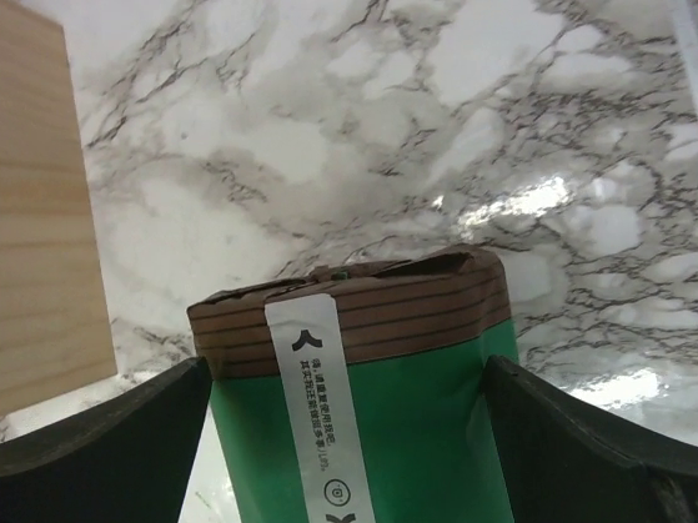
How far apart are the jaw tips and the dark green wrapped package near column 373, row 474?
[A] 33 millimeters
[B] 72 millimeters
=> A
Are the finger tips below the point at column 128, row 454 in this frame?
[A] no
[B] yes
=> A
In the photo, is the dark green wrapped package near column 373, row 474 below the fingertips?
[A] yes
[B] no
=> A
